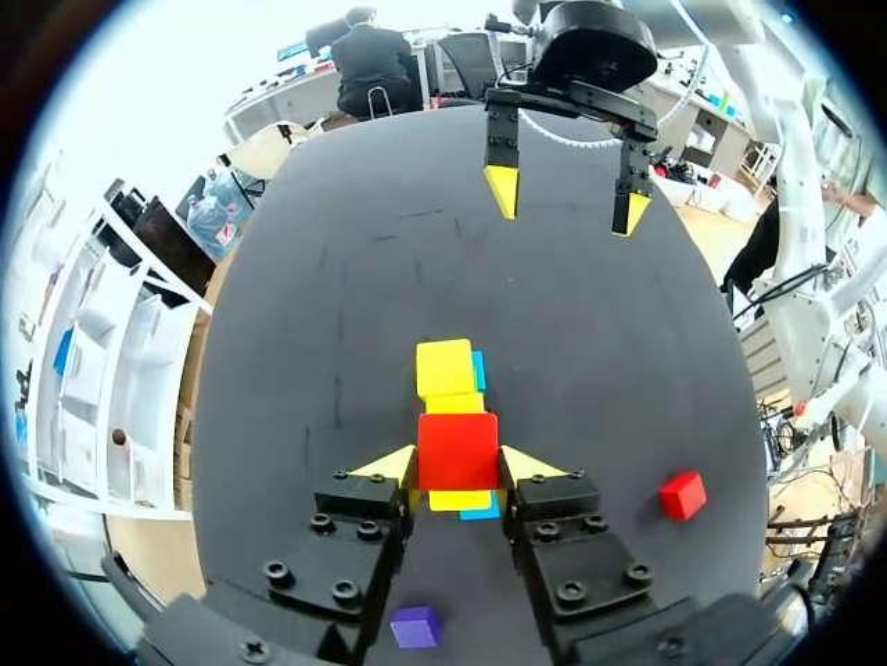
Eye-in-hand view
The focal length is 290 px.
Q1. Horizontally in the photo, is the path from the placed red cube located at (682, 496) to the yellow cube located at (445, 364) to the right or to the left?
a. right b. left
A1. b. left

Q2. Picture-wise, does getting the yellow cube located at (445, 364) to the placed red cube located at (682, 496) require moving it down or up?
a. down b. up
A2. a. down

Q3. Can you tell me if the yellow cube located at (445, 364) is narrow enough for a gripper that opens to 20 millimeters?
a. No b. Yes
A3. a. No

